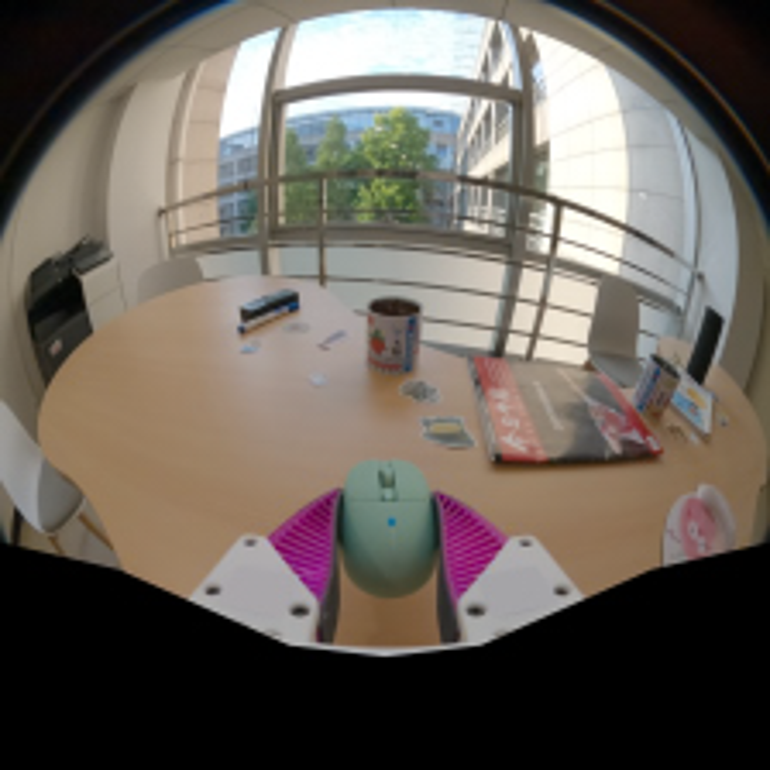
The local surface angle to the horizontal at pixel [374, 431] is 0°.
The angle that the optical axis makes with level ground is 35°.
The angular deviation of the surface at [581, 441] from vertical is 89°.
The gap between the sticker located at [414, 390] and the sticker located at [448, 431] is 3.6cm.
